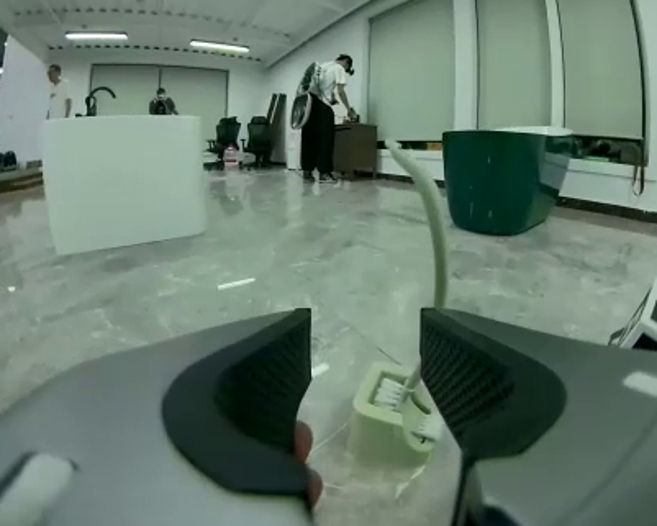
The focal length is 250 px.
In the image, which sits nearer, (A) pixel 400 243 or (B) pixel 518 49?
(A) pixel 400 243

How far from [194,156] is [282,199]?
96.2cm

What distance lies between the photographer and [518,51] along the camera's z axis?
1356 millimetres

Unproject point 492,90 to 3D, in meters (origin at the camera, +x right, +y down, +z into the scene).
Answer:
(1.669, -1.694, 1.755)

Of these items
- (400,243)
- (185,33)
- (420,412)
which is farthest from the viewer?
(185,33)

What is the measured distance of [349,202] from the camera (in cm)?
182.2

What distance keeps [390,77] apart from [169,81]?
5202mm

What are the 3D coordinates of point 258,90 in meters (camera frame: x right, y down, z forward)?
(-2.008, -4.320, 5.358)

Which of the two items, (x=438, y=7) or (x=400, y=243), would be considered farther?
(x=438, y=7)

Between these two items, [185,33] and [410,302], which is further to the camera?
[185,33]

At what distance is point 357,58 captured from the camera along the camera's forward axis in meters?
2.861

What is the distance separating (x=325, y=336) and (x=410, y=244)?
63.2 centimetres

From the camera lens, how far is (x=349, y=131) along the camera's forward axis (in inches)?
106.39

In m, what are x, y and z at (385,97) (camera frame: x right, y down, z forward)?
(0.763, -2.292, 2.855)

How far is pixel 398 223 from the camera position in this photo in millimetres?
1317

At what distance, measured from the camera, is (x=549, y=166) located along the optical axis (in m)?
0.883

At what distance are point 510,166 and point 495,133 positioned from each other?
0.541 ft

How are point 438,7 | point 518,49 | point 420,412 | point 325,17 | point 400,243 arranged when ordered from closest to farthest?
point 420,412, point 400,243, point 518,49, point 438,7, point 325,17

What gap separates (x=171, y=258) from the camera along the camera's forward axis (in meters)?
0.929

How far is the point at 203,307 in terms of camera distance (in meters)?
0.664

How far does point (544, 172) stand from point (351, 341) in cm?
119.9

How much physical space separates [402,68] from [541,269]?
10.254 feet

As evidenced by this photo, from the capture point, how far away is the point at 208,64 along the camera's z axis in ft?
14.883
